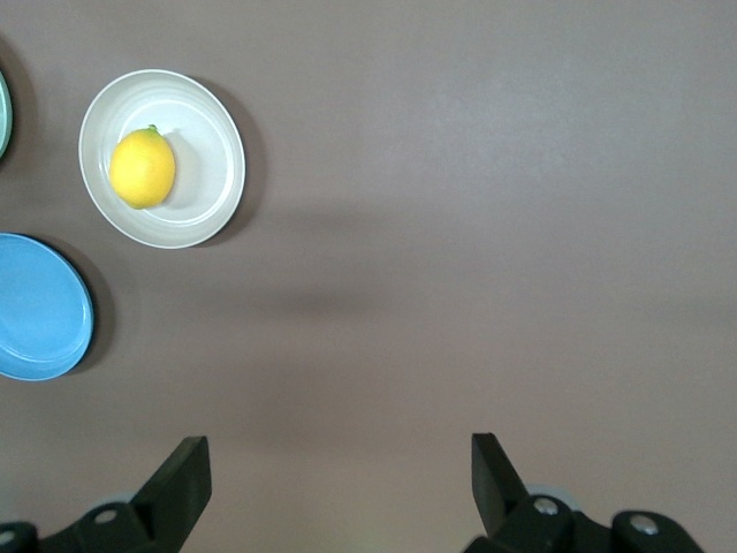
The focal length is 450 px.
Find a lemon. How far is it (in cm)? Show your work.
Pixel: (142, 164)
Edges: (112, 184), (171, 154)
Apparent size = √((171 − 112)² + (184 − 154)²) = 66 px
Physical size ≈ 7.0 cm
Depth = focal length × physical size / apparent size = 450 × 7.0 / 66 = 47.7 cm
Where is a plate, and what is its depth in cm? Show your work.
Pixel: (196, 123)
Edges: (133, 73), (190, 244)
Apparent size = √((190 − 133)² + (244 − 73)²) = 180 px
Physical size ≈ 19.8 cm
Depth = focal length × physical size / apparent size = 450 × 19.8 / 180 = 49.5 cm
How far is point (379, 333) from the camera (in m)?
0.55
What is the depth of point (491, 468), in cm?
12.5
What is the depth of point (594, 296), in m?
0.52
